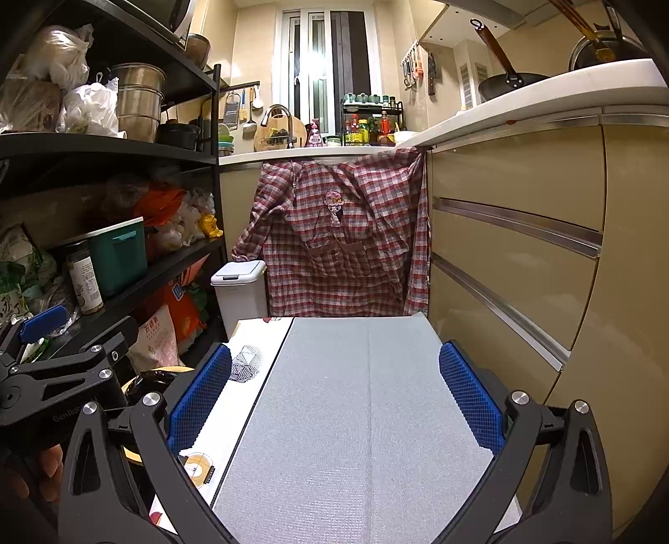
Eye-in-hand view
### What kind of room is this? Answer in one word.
Kitchen

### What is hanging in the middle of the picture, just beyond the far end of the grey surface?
A red checked garment

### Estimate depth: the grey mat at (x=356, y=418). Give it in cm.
37.3 centimeters.

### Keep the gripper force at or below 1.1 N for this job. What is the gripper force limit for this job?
1.1 N

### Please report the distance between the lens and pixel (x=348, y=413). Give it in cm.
38.5 centimeters.

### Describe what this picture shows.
Two black gripper arms with blue pads reach over a grey mat in a narrow kitchen, with crowded black shelves on the left, glossy beige cabinets on the right and a checked garment hanging below the far counter.

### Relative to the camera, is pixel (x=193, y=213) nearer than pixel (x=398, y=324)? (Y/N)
N.

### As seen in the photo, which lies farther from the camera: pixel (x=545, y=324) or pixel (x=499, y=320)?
Pixel (x=499, y=320).

